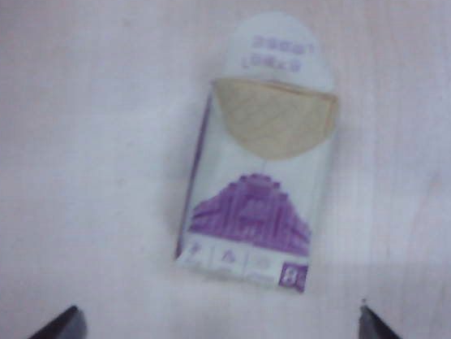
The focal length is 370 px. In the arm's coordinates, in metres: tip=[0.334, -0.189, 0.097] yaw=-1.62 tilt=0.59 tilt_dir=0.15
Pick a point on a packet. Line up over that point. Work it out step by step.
Packet: at (255, 202)
Spot straight below the gripper: (244, 280)
Offset right in the image: about 0.004 m
Offset up in the image: about 0.029 m
Image right, in the arm's axes = (cos(yaw), sin(yaw)) = (cos(-1.62), sin(-1.62)) = (-0.049, -0.999)
Image up, in the arm's axes = (-sin(yaw), cos(yaw)) = (0.999, -0.049)
Move = offset right * image right + offset up * image up = 0.004 * (-0.049, -0.999) + 0.029 * (0.999, -0.049) = (0.029, -0.005) m
New position = tip + move = (0.334, -0.189) + (0.029, -0.005) = (0.363, -0.194) m
Length of the move = sqrt(0.029^2 + (-0.005)^2) = 0.029 m
Lined up before the move (within 0.02 m)? 0.029 >= 0.02, so no
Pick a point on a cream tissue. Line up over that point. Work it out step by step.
Cream tissue: at (276, 125)
Spot straight below the gripper: (244, 280)
Offset right in the image: about 0.010 m
Offset up in the image: about 0.059 m
Image right, in the arm's axes = (cos(yaw), sin(yaw)) = (cos(-1.62), sin(-1.62)) = (-0.049, -0.999)
Image up, in the arm's axes = (-sin(yaw), cos(yaw)) = (0.999, -0.049)
Move = offset right * image right + offset up * image up = 0.010 * (-0.049, -0.999) + 0.059 * (0.999, -0.049) = (0.058, -0.013) m
New position = tip + move = (0.334, -0.189) + (0.058, -0.013) = (0.392, -0.202) m
Length of the move = sqrt(0.058^2 + (-0.013)^2) = 0.059 m
Lined up before the move (within 0.02 m)? 0.059 >= 0.02, so no
